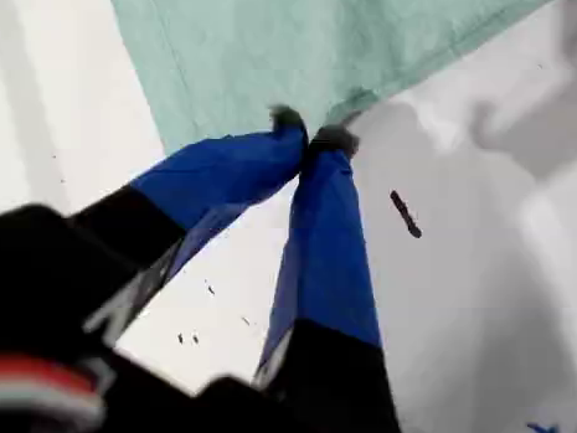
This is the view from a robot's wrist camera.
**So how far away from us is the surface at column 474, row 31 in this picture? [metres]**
0.163 m

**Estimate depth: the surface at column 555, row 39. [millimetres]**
152 mm

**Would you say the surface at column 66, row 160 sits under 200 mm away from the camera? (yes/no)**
No

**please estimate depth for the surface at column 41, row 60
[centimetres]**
31.0 cm

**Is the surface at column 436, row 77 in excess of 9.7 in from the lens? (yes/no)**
No

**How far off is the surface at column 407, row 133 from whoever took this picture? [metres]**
0.184 m

